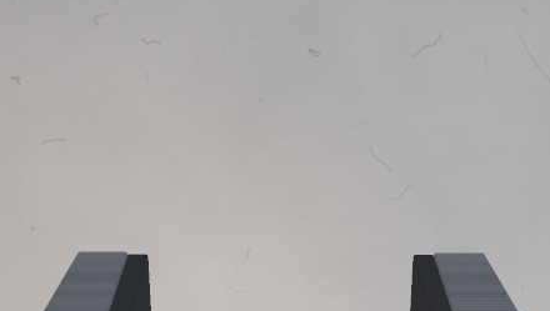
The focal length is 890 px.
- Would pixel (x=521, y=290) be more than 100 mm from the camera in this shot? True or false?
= True
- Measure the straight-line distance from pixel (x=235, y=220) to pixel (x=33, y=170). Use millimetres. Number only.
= 53
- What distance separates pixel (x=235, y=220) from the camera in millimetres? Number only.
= 230
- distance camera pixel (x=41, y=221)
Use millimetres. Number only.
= 231
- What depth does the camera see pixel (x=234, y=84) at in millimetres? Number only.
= 217
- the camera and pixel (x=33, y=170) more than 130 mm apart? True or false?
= True
